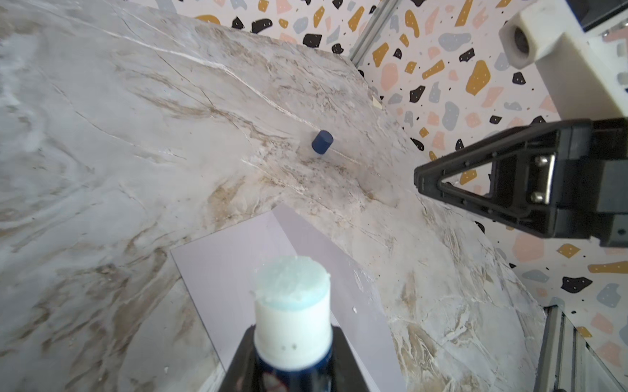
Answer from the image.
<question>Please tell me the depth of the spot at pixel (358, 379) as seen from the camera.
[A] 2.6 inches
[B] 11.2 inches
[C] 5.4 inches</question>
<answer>A</answer>
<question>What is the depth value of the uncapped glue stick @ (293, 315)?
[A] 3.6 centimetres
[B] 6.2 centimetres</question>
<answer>B</answer>
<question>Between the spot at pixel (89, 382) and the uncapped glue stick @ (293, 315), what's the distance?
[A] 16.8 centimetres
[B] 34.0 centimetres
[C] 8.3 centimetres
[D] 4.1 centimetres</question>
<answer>A</answer>
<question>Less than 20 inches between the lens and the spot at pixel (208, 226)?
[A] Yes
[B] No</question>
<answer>A</answer>
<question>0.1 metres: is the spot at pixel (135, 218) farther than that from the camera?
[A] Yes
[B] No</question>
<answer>A</answer>
